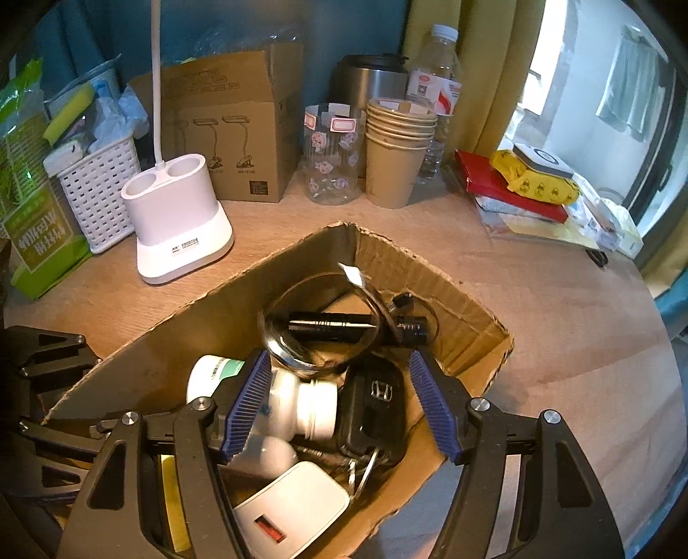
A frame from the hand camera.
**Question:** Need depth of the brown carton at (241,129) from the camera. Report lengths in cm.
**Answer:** 21.7 centimetres.

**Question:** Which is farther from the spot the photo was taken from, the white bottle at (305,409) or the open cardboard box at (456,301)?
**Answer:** The open cardboard box.

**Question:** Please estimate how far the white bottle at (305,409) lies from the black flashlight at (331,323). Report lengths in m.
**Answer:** 0.058 metres.

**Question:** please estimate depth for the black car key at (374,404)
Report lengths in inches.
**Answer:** 4.9 inches.

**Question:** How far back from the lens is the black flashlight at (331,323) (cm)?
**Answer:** 16.0 centimetres.

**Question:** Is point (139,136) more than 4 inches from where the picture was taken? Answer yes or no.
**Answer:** Yes.

